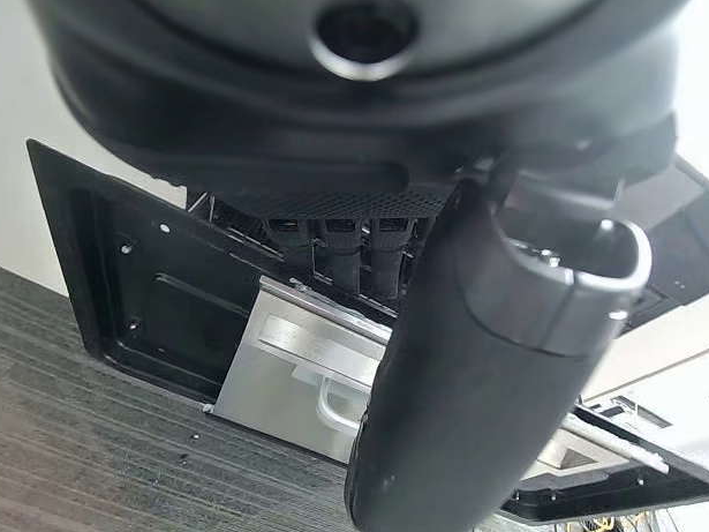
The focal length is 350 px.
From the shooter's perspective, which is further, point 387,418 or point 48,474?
point 48,474

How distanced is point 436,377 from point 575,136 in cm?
4.7

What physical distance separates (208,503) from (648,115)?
2.366 feet

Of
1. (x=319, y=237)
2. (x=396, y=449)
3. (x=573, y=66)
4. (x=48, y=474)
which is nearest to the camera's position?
(x=573, y=66)

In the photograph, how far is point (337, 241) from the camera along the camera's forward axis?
152 millimetres

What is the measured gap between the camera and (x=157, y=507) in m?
0.54

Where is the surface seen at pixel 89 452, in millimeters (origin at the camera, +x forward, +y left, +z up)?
(550, 413, -292)

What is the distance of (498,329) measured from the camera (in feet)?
0.18

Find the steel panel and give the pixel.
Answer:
(319,375)

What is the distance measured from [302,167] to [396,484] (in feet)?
0.23

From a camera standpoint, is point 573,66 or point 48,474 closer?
point 573,66

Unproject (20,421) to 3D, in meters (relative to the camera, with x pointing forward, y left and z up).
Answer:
(0.539, 0.510, -0.238)

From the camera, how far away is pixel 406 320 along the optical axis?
0.231 feet

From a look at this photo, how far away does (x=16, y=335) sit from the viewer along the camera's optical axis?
1.973 ft

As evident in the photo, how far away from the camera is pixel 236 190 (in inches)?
2.74

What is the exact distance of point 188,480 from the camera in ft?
1.89

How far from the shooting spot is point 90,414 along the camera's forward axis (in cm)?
57.8

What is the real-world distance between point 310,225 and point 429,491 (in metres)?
0.10
